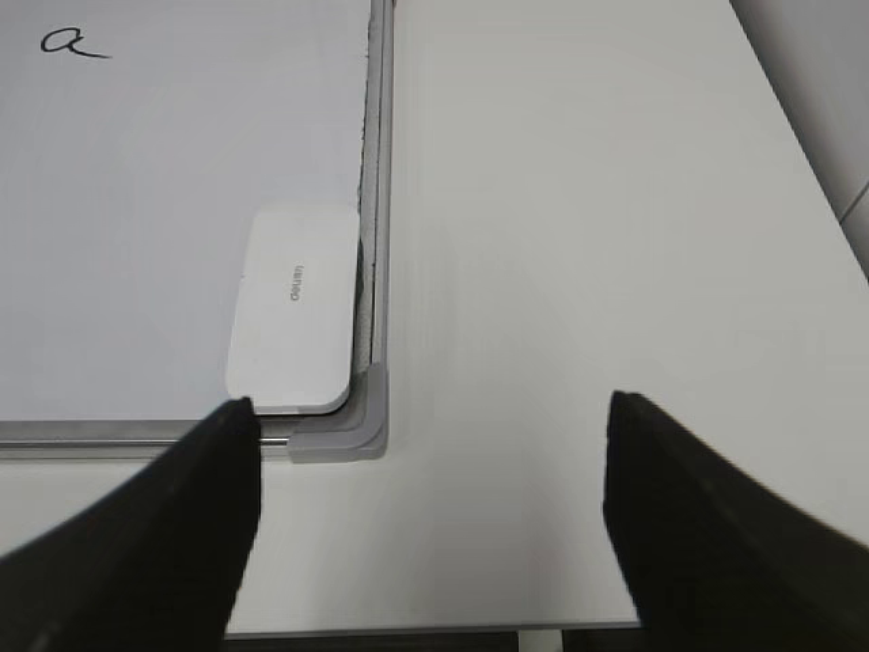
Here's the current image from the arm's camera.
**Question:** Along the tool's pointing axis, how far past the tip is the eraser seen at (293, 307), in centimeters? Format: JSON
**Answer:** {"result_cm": 21}

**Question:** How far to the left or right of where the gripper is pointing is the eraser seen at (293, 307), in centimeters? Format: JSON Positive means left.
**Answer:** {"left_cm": 7}

